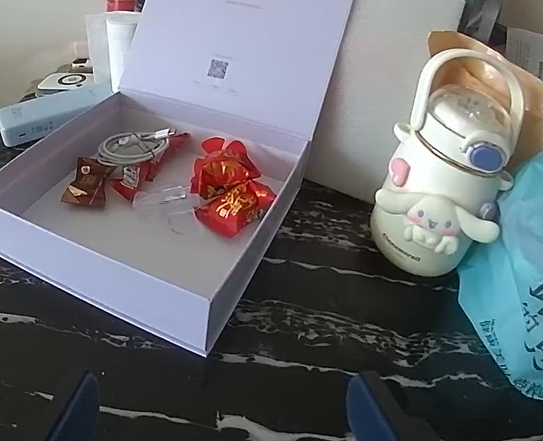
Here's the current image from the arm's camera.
For this image, is the point at (51, 240) less than 20cm away from the camera? Reply YES or NO.
Answer:
NO.
please estimate depth for the point at (120, 355)
Answer:
26.4cm.
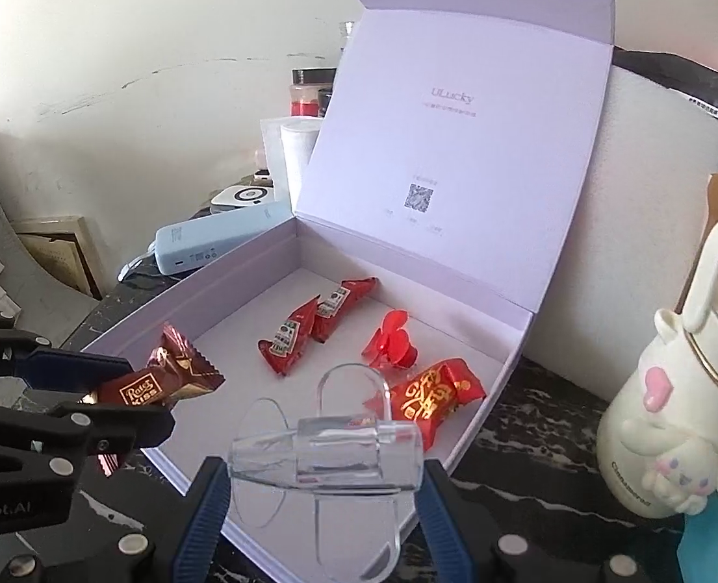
For this image, is the point at (392, 252) less than 57cm away from the camera? Reply YES or NO.
Answer:
YES.
please estimate depth for the point at (141, 80)
Answer:
53.4cm.
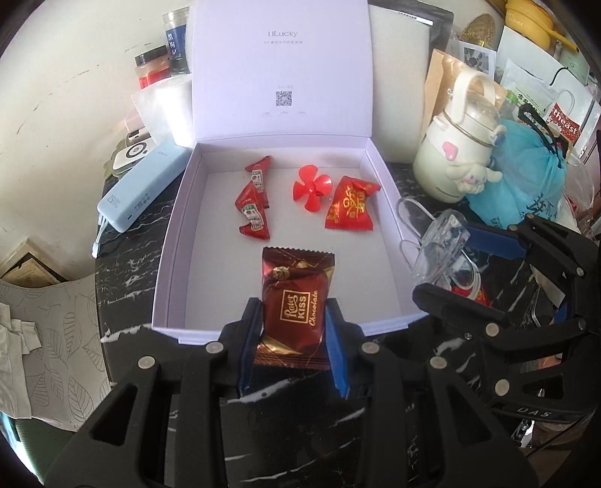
For this image, is the bigger red-gold candy at (349, 207) less than 40cm away from the camera? Reply YES or NO.
Answer:
YES.
please estimate depth for the red propeller at (312, 188)
Answer:
25.4cm.
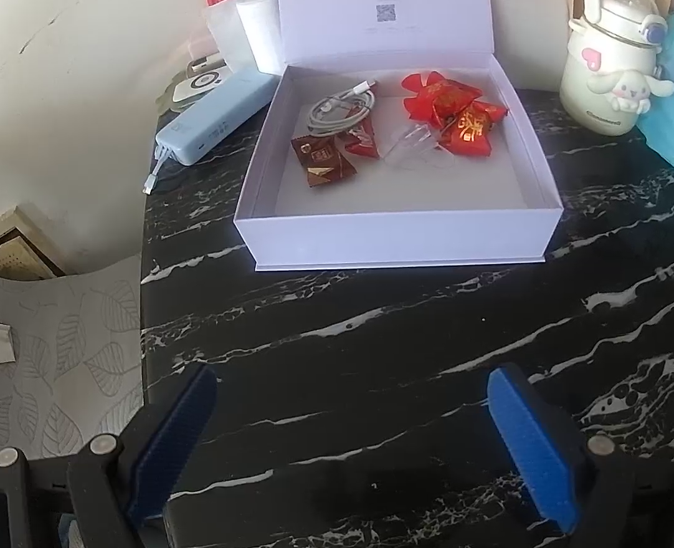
For this image, is the black marble-patterned table at (367, 354) less than 10cm away from the camera? Reply YES or NO.
Answer:
NO.
please estimate depth for the light blue power bank at (217, 120)
Answer:
38.2cm.
